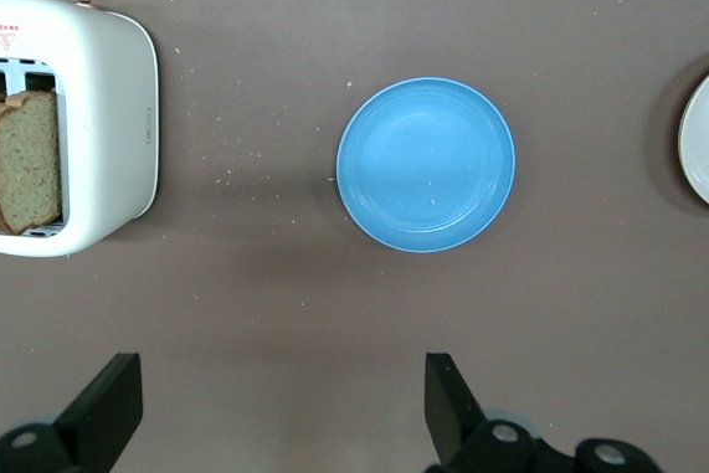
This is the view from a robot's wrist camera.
Tell me which way, left or right, the TCP should go for the blue plate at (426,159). -> right
Tell me which way, left or right, the TCP should go for the toaster. -> left
Tell me which way, left or right, the TCP should go for the bread slice at (15,157). -> left
Up-down offset from the TCP line to the blue plate, per the wrist camera? -> up by 52 millimetres
Tell me how far into the scene the blue plate sits, measured from the camera. -> 551 millimetres
